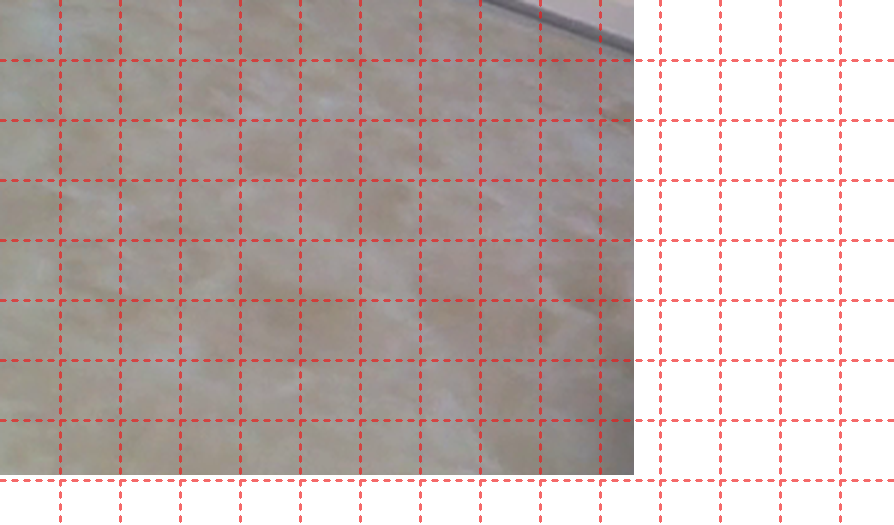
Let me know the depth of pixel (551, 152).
Close to 21.0 in.
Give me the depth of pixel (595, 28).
It's about 25.1 in away.
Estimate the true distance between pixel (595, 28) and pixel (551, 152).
It comes to 5.9 in.
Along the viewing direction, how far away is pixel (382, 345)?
Estimated at 16.9 in.
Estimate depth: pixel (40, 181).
17.9 in, roughly.
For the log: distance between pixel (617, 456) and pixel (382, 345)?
Looks like 4.4 in.
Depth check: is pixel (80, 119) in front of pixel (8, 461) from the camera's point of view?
Nope
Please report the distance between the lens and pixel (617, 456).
The depth is 16.1 in.
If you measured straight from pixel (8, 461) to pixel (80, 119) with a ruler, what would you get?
Looks like 7.1 in.
